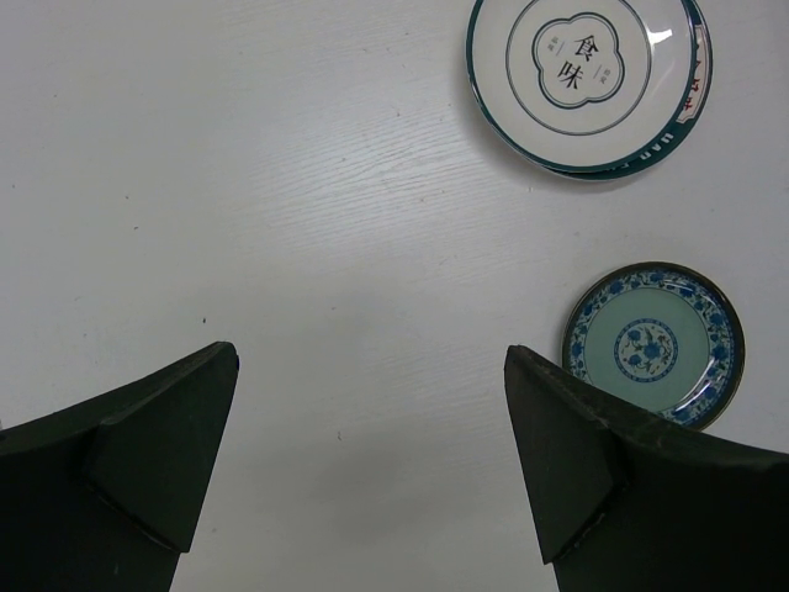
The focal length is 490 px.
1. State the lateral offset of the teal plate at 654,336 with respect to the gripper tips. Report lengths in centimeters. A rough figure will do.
right by 23 cm
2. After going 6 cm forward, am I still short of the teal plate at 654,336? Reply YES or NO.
YES
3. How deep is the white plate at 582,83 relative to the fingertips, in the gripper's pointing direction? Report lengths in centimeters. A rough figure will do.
~30 cm
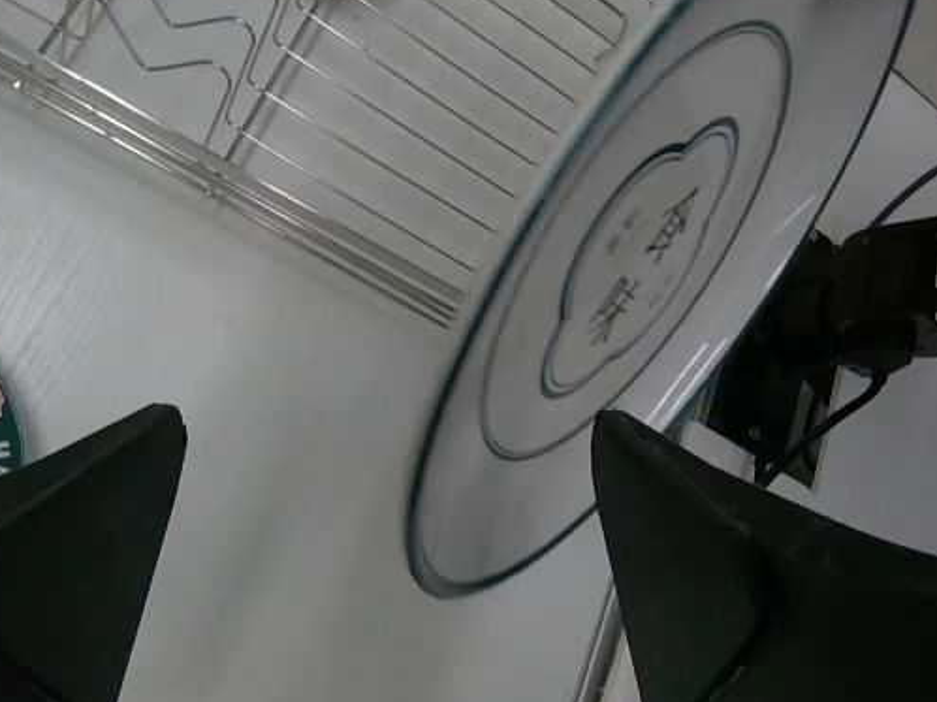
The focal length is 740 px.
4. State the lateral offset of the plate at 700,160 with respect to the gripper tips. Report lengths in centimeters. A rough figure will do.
right by 7 cm
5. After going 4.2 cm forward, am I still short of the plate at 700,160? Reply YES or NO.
YES
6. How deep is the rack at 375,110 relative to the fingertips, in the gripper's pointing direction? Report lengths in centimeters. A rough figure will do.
~34 cm
